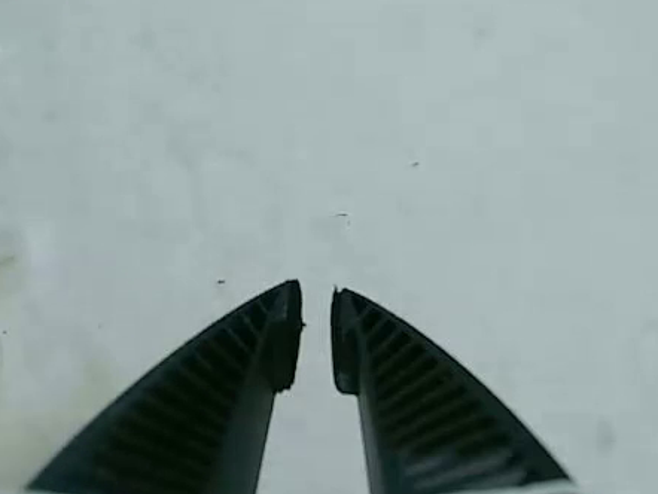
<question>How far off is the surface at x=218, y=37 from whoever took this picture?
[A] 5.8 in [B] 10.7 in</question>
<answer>B</answer>
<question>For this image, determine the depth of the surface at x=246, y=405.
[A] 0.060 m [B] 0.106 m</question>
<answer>B</answer>
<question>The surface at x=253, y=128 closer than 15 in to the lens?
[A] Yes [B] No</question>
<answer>A</answer>
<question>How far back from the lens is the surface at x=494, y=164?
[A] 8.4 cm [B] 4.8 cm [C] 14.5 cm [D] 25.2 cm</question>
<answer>D</answer>
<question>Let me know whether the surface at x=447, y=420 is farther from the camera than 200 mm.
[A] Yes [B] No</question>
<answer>B</answer>
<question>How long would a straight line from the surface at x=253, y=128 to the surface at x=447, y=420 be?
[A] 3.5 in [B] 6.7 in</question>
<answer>B</answer>
